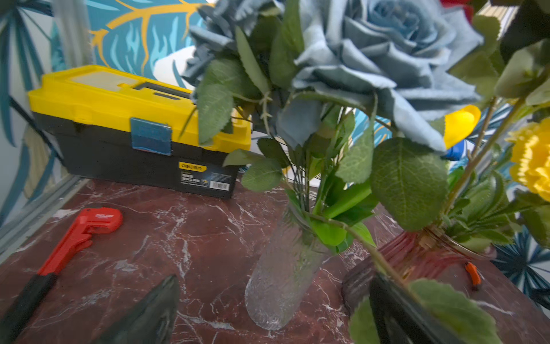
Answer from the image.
**Question:** Do I correct left or right to get aligned with the leaf at [262, 176]?
**Answer:** Left, as far as I can tell.

**Question:** Fingertips to the vase at [295, 254], what's the distance, in cm? No need to be exact.
**Answer:** Estimated at 14 centimetres.

**Question:** How far ahead of the fingertips, along the gripper's axis, is the leaf at [262, 176], in cm? No need to be exact.
**Answer:** Estimated 11 centimetres.

